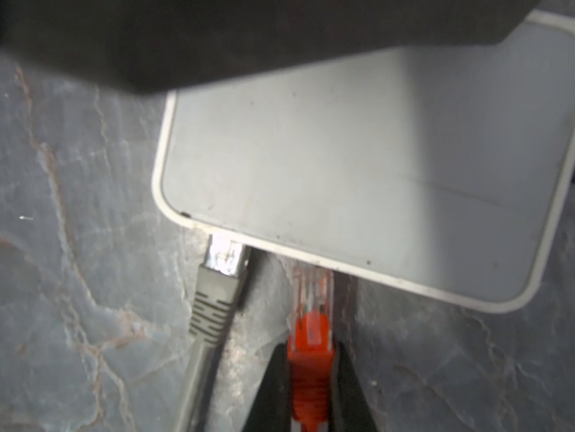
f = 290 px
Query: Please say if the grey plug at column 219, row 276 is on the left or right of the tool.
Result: left
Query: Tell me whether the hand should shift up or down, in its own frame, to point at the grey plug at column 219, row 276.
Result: up
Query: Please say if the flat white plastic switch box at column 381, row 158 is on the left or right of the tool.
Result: right
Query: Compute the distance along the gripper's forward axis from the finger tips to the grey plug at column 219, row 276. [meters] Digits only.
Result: 0.013
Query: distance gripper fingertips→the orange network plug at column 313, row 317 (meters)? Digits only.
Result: 0.017
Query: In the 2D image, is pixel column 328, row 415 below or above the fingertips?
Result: below
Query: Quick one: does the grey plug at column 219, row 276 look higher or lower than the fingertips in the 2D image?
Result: higher
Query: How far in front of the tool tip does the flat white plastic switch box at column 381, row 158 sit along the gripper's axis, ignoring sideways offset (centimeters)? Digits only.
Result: 1.1
